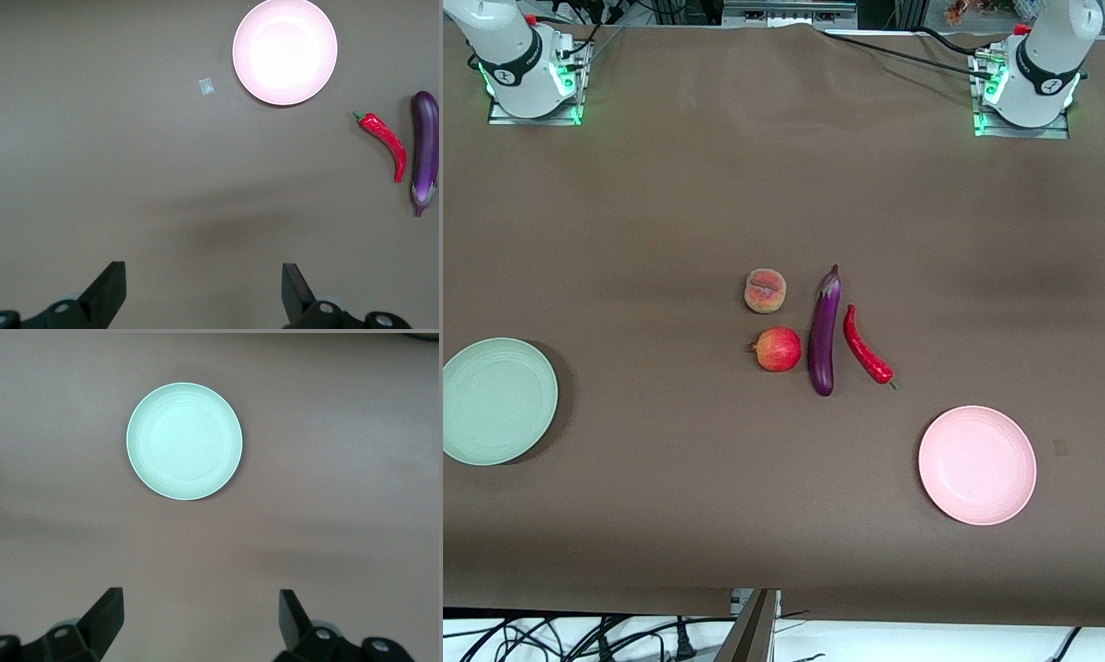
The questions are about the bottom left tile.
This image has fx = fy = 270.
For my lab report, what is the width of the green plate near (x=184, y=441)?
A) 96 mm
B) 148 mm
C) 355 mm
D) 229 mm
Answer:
D) 229 mm
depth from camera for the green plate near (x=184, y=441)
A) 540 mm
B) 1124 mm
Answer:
A) 540 mm
